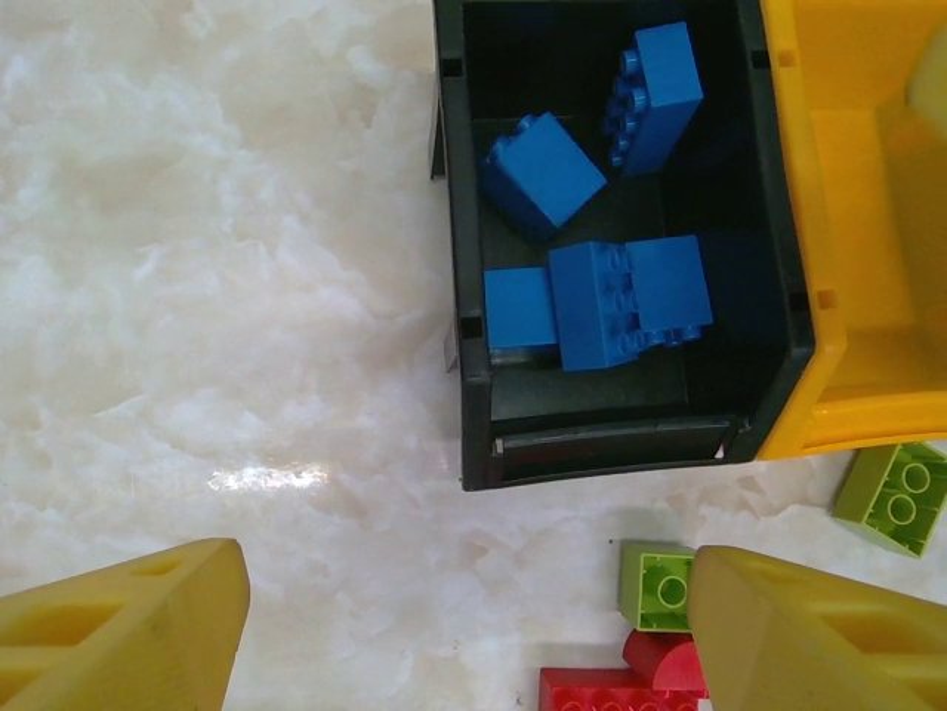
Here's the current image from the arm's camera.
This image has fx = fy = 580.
- What width must the gripper clear to close on the blue lego located at [537, 177]? Tell me briefly.
- The blue lego located at [537, 177] is roughly 1.7 in across.
- When you look at this picture and think about how far things are from the camera, which would you say is nearer, the blue brick located at [521, 322] or the orange-yellow bin located at [866, 162]? Answer in a sentence.
- Weighing the blue brick located at [521, 322] against the orange-yellow bin located at [866, 162] for camera distance, the nearer is the blue brick.
- Tell me the distance from the camera to the black bin located at [702, 400]. Answer in a sentence.
- The distance from the camera to the black bin located at [702, 400] is 10.0 in.
- From this vantage point, how far off is the blue lego located at [537, 177]? Answer in a sentence.
- The blue lego located at [537, 177] is at a depth of 9.4 in.
